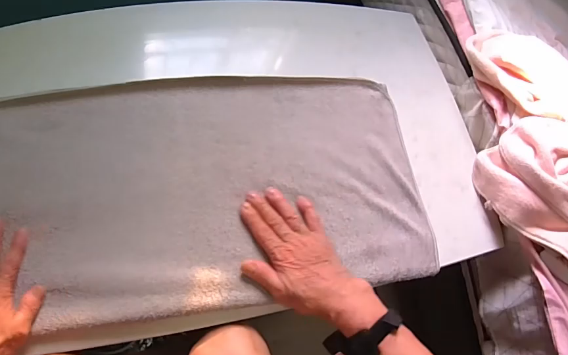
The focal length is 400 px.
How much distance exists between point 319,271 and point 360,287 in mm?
50

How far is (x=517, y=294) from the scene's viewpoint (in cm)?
57.6

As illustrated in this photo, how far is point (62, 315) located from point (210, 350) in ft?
0.56

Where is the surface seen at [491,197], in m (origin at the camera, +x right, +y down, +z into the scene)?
(0.336, 0.023, 0.589)

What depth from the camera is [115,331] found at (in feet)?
1.25

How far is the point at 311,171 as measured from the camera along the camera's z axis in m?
0.53

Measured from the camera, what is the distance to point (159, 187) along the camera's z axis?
46.3 centimetres

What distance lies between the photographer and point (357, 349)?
410mm

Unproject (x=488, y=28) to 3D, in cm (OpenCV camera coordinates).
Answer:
(37.6, -28.0, 63.5)

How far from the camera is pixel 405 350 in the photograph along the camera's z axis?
38.3 cm

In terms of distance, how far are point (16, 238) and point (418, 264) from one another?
512mm

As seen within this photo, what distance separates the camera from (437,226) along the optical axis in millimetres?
574

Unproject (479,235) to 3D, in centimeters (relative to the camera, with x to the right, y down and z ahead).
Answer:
(31.9, 8.4, 59.5)

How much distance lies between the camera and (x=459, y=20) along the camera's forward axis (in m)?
0.66

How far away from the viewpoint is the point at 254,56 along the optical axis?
157.6 cm
